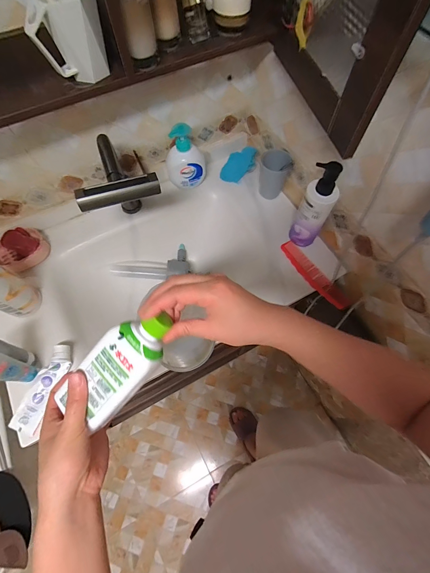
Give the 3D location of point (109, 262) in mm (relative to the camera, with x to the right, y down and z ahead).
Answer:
(-291, -67, 770)

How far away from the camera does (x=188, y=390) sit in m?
1.334

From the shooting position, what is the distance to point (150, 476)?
120.5 centimetres

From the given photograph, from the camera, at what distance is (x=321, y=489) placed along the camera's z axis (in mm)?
281

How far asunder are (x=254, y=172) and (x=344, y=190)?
0.286 metres

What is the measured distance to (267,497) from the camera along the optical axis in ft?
1.053

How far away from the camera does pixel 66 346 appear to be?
23.68 inches

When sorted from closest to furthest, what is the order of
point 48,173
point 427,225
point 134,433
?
point 427,225 < point 48,173 < point 134,433

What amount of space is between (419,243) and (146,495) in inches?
52.97

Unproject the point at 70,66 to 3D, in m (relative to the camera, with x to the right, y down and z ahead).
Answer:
(-0.230, -0.350, 0.444)

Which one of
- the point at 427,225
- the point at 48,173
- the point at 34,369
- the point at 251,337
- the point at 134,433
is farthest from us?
the point at 134,433

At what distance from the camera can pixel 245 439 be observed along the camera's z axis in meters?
1.197

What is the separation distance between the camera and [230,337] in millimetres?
294

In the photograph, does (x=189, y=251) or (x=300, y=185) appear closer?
(x=300, y=185)

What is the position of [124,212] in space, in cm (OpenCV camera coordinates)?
(-24.9, -20.2, 76.5)

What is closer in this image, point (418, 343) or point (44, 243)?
point (418, 343)

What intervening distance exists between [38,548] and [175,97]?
0.778 m

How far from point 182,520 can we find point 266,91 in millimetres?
1516

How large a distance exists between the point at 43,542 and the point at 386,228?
65.5 cm

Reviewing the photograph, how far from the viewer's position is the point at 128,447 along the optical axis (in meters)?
1.258

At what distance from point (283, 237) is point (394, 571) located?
0.622m

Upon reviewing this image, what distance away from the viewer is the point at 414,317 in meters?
0.576

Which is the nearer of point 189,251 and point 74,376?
point 74,376
